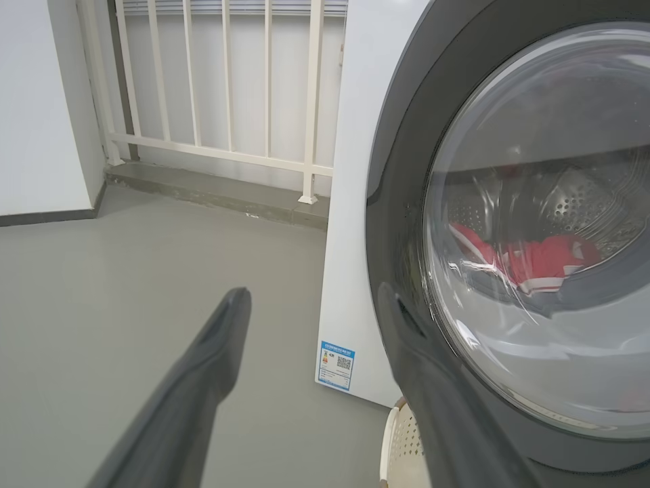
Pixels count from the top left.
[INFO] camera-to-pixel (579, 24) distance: 28.2cm.
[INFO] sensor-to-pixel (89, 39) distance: 109.6cm.
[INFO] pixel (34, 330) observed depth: 64.7cm.
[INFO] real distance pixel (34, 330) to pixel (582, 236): 95.3cm.
